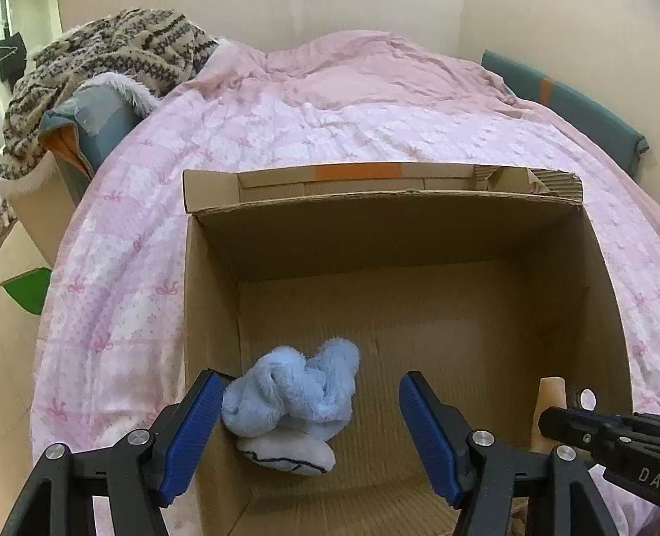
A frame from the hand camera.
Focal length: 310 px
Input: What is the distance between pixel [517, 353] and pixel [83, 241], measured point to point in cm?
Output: Around 46.9 centimeters.
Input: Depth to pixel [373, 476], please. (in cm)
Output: 19.1 centimeters.
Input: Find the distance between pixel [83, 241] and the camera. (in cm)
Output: About 27.6 centimeters from the camera.
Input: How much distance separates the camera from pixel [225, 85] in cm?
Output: Its depth is about 80.3 centimeters.
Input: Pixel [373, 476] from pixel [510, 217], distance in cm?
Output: Approximately 21.4 centimeters.
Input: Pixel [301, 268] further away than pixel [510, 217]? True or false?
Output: True
